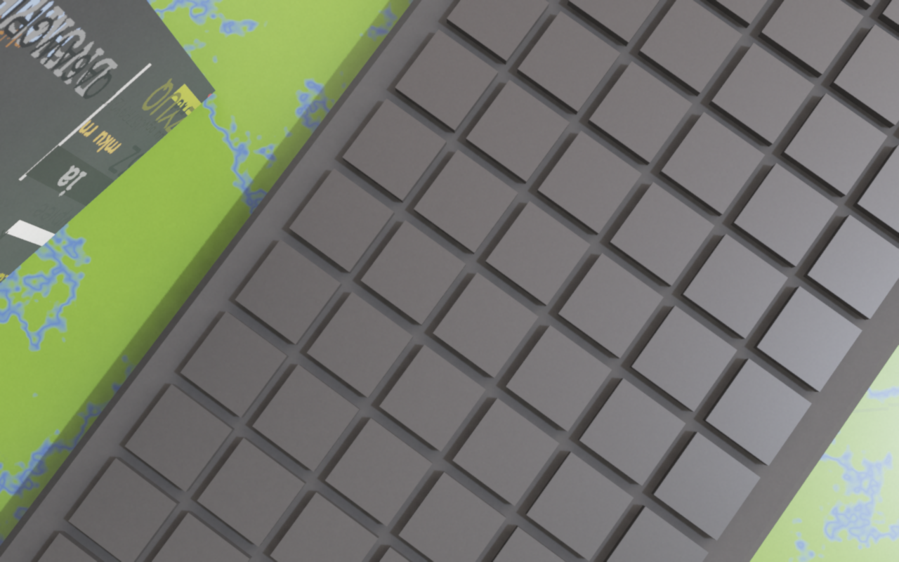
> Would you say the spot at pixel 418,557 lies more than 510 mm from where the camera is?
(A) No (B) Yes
A
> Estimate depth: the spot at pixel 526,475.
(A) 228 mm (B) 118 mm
A
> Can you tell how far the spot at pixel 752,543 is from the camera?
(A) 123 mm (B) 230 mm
B
